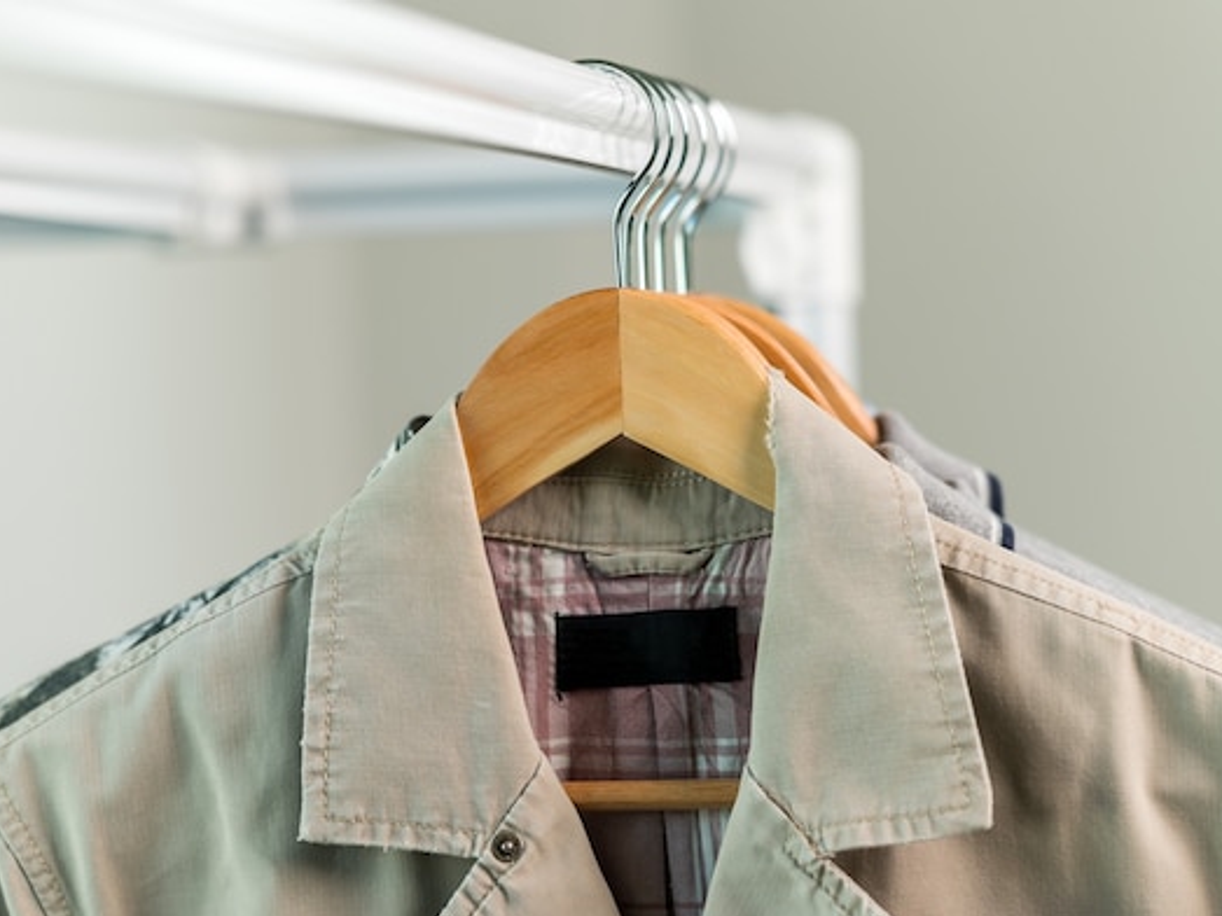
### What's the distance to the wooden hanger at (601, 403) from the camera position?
~801 mm

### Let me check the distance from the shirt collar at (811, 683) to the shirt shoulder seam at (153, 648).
~201 mm

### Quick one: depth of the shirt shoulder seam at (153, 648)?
~814 mm

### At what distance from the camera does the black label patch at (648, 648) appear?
~841 mm

